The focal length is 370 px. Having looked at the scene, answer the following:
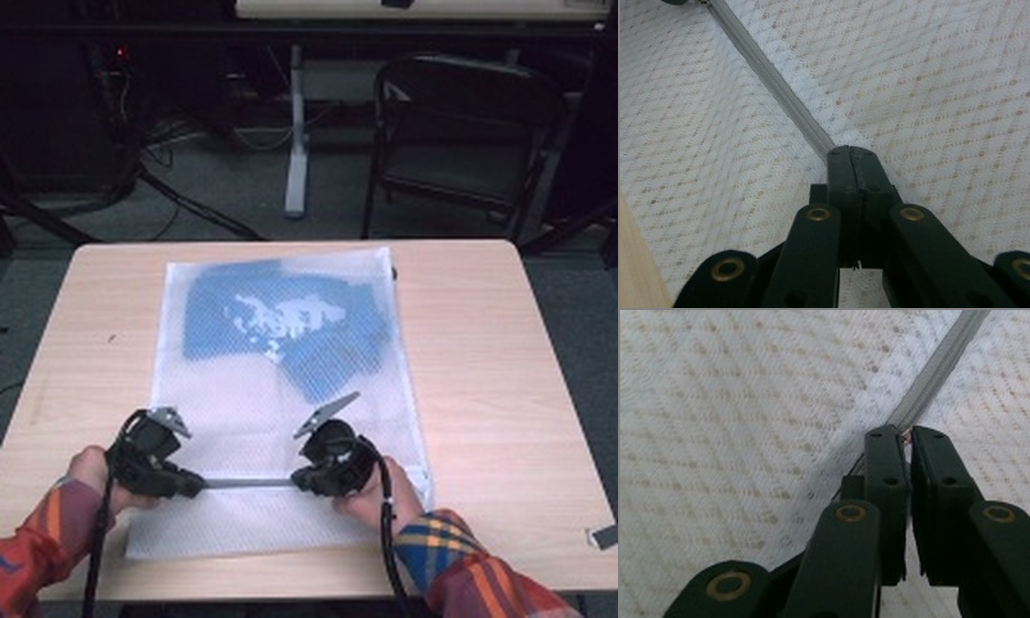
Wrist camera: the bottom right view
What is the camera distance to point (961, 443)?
0.12 meters

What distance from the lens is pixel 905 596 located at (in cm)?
11.3

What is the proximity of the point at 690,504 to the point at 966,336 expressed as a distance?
10.4 centimetres

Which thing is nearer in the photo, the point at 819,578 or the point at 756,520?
the point at 819,578

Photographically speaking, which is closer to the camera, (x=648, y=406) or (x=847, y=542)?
(x=847, y=542)

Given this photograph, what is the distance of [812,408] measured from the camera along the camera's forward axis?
0.12 metres

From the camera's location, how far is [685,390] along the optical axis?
11.6cm

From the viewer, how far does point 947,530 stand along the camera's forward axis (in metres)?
0.07

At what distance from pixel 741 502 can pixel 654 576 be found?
1.17 inches

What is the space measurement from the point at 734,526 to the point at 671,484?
0.070 feet

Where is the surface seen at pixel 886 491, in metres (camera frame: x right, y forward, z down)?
(0.012, 0.068, 0.005)

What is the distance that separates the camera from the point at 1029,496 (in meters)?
0.12

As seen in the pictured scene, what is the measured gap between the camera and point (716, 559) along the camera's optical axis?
0.11 m

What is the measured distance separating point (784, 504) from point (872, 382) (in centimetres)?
4.6

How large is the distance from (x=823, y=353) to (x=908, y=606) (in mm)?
85

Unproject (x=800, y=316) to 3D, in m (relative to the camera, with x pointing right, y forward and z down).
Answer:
(-0.007, 0.121, -0.048)

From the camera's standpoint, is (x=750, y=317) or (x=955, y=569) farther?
(x=750, y=317)

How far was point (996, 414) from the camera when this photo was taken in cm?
12.1

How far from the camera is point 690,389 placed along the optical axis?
0.12 m

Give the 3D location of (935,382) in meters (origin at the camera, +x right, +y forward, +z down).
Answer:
(0.035, 0.112, -0.026)

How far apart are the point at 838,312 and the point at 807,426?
4.1 centimetres
